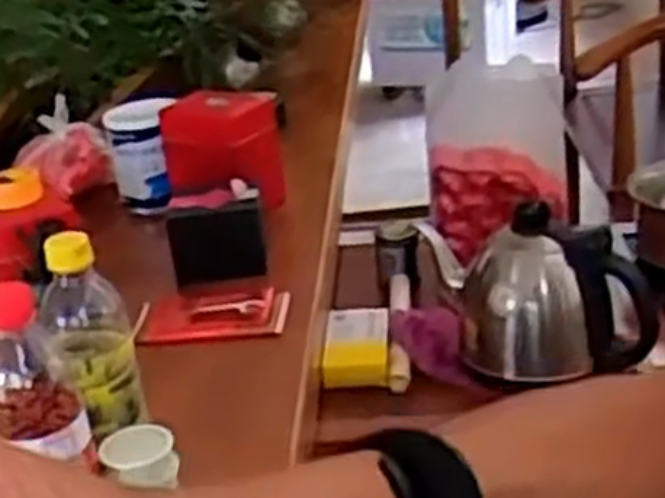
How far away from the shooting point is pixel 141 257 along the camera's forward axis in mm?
1359

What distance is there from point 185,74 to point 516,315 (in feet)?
3.922

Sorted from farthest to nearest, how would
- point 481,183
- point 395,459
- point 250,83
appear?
point 250,83 → point 481,183 → point 395,459

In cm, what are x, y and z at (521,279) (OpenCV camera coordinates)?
(17.2, 2.8, 104.1)

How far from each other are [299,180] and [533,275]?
0.449m

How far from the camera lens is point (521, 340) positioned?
39.94 inches

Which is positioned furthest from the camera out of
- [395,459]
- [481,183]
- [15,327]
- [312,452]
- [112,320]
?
[481,183]

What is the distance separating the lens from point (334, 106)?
5.307 ft

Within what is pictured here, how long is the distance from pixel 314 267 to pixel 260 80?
79.9 centimetres

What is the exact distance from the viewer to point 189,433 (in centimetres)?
107.4

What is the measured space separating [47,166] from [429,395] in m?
0.677

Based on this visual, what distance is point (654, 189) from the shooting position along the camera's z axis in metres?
1.241

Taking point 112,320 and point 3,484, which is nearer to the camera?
point 3,484

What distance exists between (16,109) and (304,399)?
3.685 ft

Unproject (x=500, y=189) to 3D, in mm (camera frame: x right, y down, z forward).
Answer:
(175, -62, 1193)

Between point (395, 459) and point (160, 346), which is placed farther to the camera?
point (160, 346)

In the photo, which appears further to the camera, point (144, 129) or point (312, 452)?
point (144, 129)

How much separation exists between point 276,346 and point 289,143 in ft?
1.694

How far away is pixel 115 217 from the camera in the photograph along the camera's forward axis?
144.0 centimetres

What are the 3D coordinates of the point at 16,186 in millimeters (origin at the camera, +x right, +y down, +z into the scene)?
(-305, -60, 1071)

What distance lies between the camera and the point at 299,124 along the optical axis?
1575mm

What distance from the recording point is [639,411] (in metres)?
0.445

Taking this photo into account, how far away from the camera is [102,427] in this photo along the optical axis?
779 millimetres
